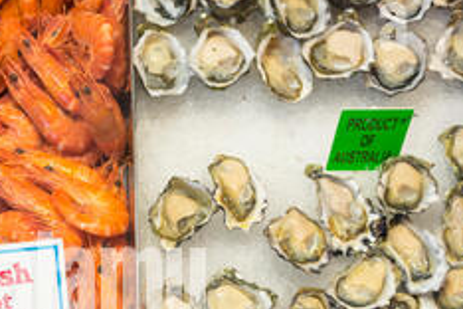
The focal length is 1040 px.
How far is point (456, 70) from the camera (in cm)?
94.7
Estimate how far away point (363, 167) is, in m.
0.887
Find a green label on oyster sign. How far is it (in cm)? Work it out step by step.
Location: (369, 137)
Endpoints: (327, 165), (412, 111)
Apparent size = sqrt((412 - 327)^2 + (165 - 111)^2) = 101 px
Actual size ≈ 8.3 cm
Depth = focal length * actual size / apparent size = 1040 * 8.3 / 101 = 85.5 cm
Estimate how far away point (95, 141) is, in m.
0.842
